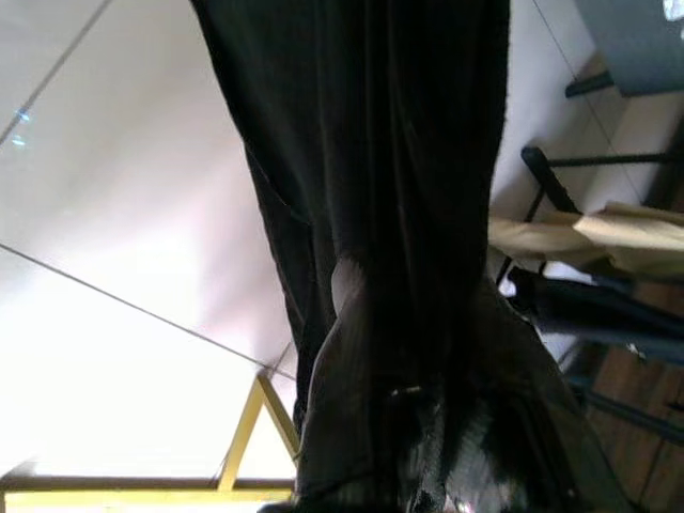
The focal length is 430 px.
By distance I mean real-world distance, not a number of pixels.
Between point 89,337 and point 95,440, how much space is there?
198 millimetres

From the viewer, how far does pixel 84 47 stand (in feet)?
2.040

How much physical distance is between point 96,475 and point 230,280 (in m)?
0.421

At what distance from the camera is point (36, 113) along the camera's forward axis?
610mm

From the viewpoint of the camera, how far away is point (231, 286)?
0.817 metres

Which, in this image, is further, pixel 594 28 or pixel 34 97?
pixel 594 28

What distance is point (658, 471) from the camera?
0.818 metres

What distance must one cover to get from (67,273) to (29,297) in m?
0.063

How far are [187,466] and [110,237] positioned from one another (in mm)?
492

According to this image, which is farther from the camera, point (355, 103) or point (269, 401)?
point (269, 401)

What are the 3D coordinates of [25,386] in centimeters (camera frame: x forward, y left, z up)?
(67.4, 49.8, -22.0)

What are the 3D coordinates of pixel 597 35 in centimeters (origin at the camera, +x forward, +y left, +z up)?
(102.0, -64.0, 52.1)

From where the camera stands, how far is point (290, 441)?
2.175 feet

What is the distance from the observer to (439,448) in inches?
2.54

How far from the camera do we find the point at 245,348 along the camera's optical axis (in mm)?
860

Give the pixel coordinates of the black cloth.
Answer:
(406, 268)

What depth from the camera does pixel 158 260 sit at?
739mm
